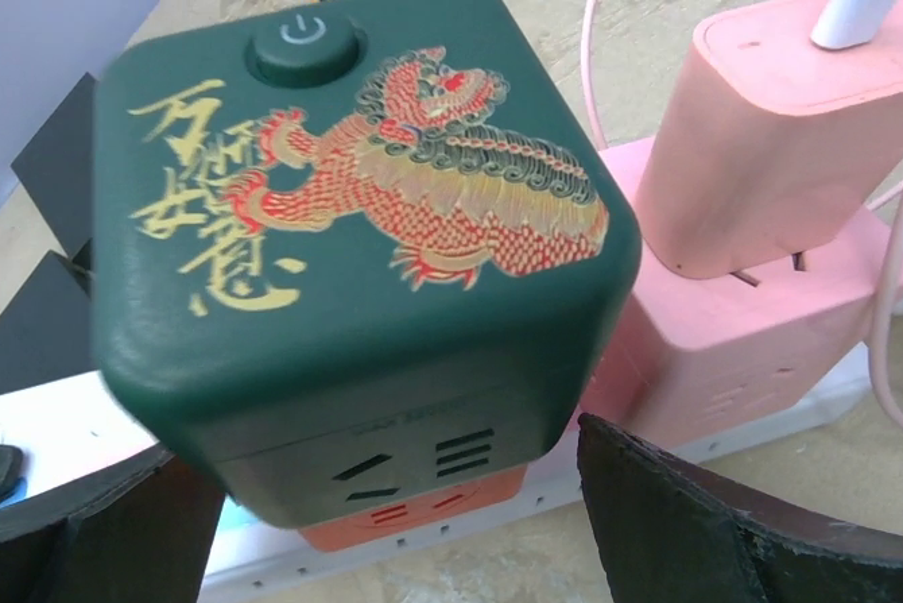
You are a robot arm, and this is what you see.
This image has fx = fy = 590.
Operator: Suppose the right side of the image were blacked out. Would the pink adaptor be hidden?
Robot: yes
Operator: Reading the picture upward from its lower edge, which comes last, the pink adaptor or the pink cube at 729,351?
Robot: the pink adaptor
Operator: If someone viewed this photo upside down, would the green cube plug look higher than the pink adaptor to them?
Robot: yes
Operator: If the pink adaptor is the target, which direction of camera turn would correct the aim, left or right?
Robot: right
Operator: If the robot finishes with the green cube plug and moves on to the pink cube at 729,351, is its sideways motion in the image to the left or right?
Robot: right
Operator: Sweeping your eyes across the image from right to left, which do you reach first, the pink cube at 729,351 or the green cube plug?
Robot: the pink cube
